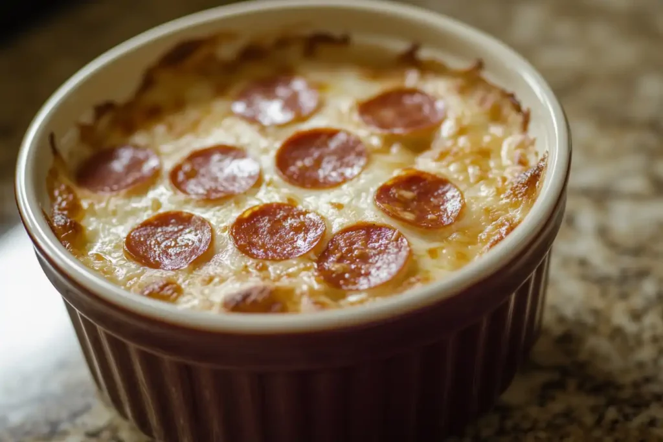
longest extent of the pepperoni slice at x=277, y=231:
1.1 inches
the pepperoni slice at x=277, y=231 depth (from camera):
13.7 inches
